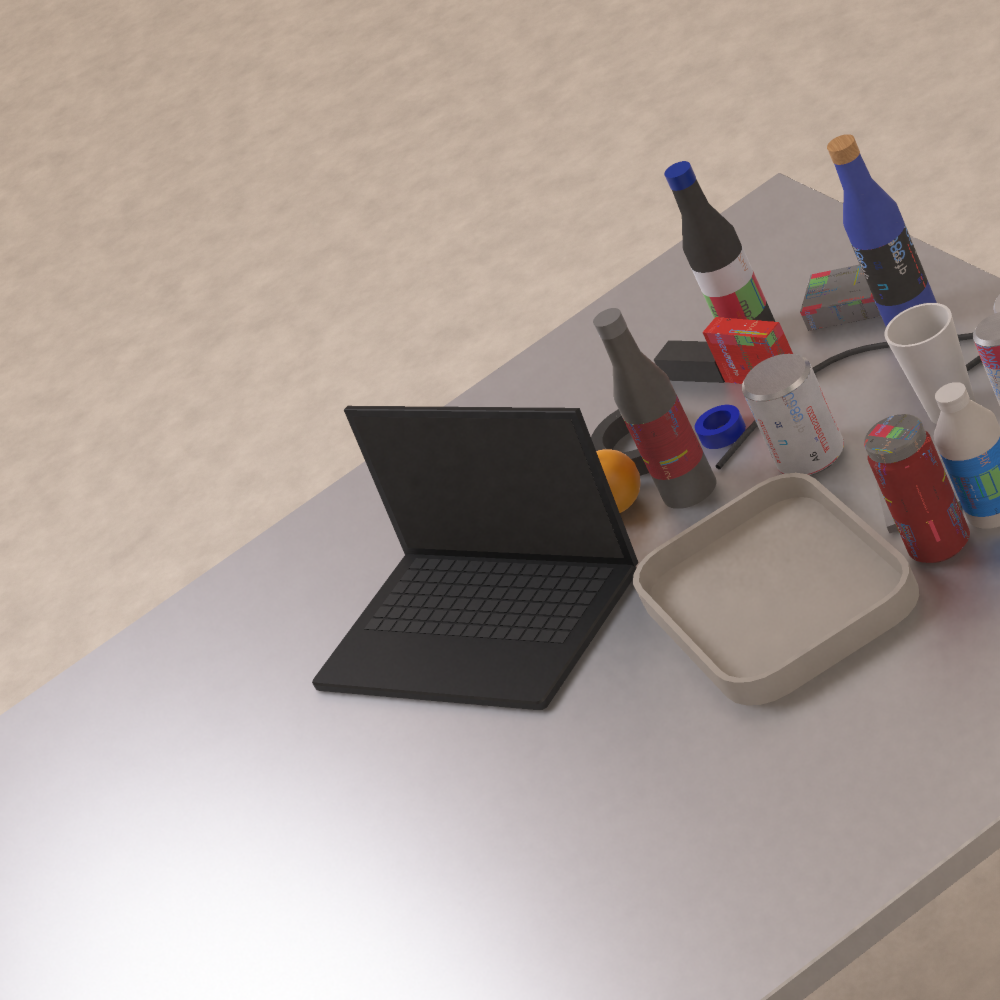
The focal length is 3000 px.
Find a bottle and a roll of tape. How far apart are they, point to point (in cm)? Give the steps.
Bottle: pixel (878, 235), depth ≈ 312.9 cm
Roll of tape: pixel (717, 420), depth ≈ 320.8 cm
Gap in the image plane ≈ 25.0 cm
Depth gap = 320.8 − 312.9 = 7.9 cm
Straight-line distance = √(gap in the image plane² + depth gap²) = √(25.0² + 7.9²) = 26.2 cm
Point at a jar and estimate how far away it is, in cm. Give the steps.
Location: (916, 488)
Edge pixels: (886, 418), (946, 559)
Apparent size = √((946 − 886)² + (559 − 418)²) = 153 px
True size ≈ 15.1 cm
Depth = focal length × true size ÷ apparent size = 3000 × 15.1 ÷ 153 = 296.1 cm
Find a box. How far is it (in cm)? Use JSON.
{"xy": [743, 345], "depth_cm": 320.8}
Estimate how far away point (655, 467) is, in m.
3.097
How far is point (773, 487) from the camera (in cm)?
304.6
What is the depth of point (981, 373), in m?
3.091
